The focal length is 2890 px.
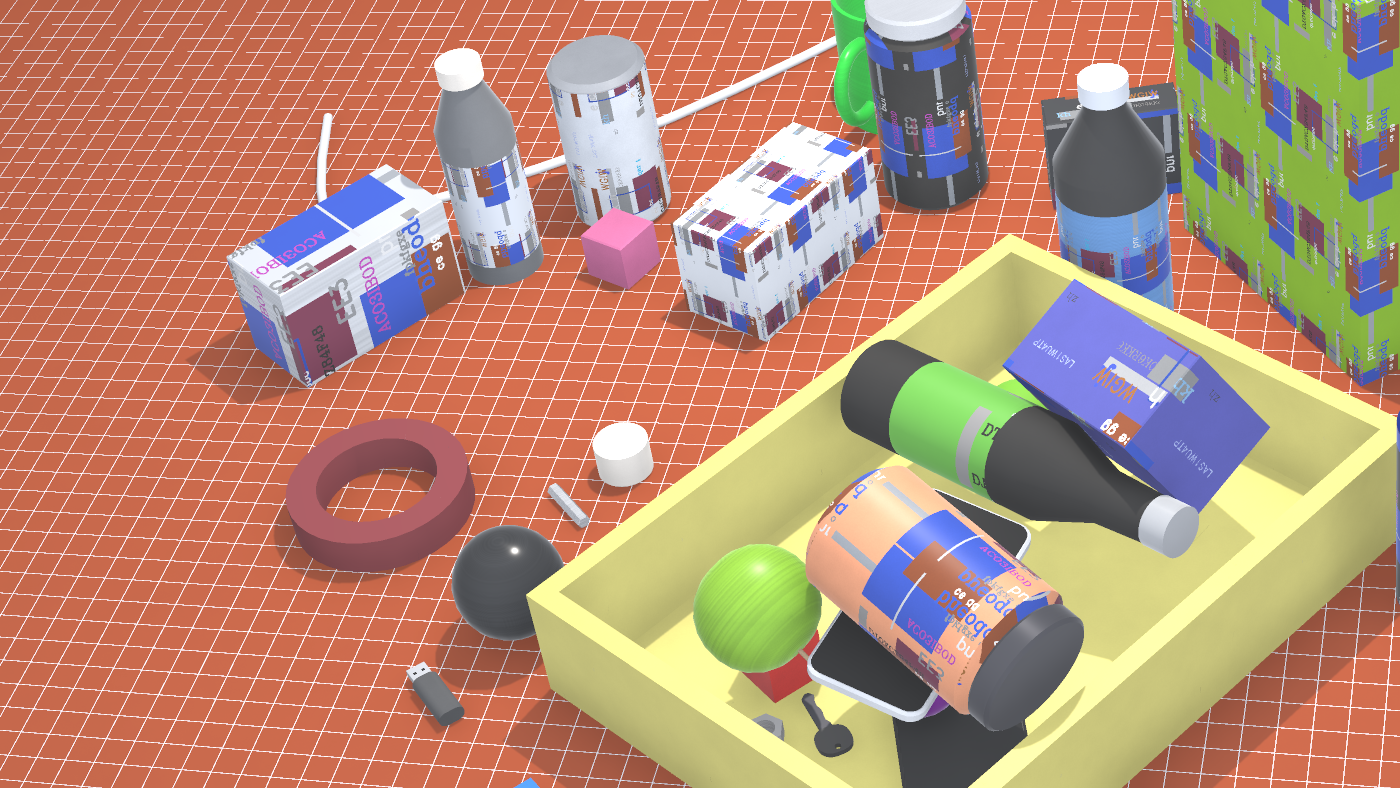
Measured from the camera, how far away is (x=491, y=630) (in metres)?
1.655

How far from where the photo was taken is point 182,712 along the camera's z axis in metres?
1.681

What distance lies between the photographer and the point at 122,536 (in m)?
1.809

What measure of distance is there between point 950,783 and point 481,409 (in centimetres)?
46.1

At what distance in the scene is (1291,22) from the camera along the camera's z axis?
64.67 inches

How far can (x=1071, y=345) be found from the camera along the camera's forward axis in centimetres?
161.1

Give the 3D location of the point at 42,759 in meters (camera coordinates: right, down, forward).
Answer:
(-0.379, 0.211, 1.669)

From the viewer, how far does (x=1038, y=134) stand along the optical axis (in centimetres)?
198.7

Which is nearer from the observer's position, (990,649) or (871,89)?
(990,649)

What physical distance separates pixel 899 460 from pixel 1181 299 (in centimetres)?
22.4

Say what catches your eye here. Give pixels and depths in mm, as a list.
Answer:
- box (347,274): 1874 mm
- can (609,128): 1914 mm

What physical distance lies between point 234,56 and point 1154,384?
3.065 ft

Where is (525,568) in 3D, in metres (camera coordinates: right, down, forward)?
(-0.099, 0.099, 1.644)

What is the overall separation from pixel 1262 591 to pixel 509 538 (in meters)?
0.424

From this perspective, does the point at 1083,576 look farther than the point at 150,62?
No

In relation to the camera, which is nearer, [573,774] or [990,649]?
[990,649]

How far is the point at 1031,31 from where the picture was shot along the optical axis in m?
2.084

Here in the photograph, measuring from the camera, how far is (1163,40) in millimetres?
2050
